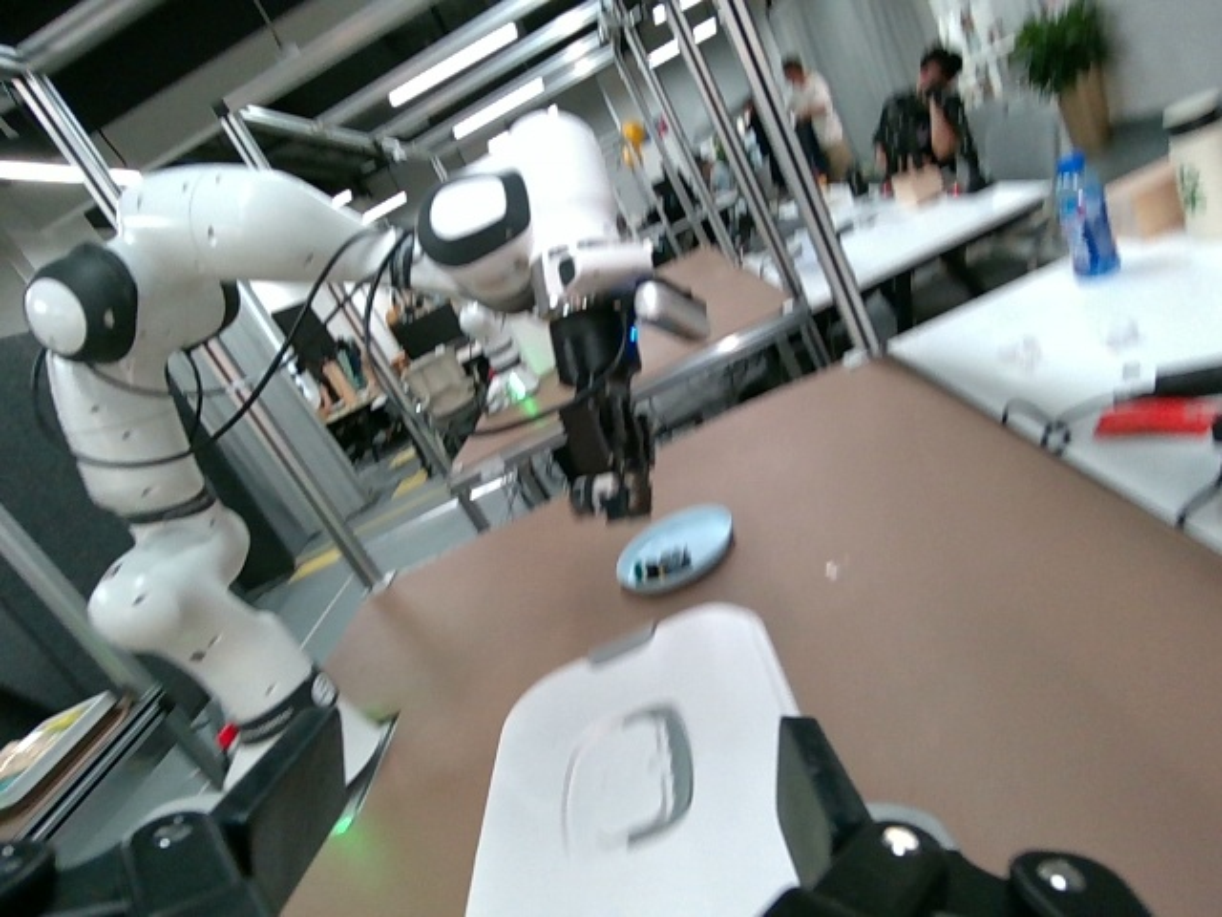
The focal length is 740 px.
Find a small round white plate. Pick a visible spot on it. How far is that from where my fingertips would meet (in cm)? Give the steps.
Where the fingertips would meet: at (567, 730), depth ≈ 16.4 cm
Small round white plate: at (701, 530), depth ≈ 111.0 cm
Forward = object depth - fingertip depth = 111.0 - 16.4 = 94.6 cm
Right of the fingertips ≈ 13.9 cm
Down from the fingertips ≈ 4.3 cm
Distance = √(forward² + right² + down²) = √(94.6² + 13.9² + 4.3²) = 95.7 cm
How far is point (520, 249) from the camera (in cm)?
60.1
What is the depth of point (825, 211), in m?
1.375
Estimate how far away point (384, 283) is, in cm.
74.0
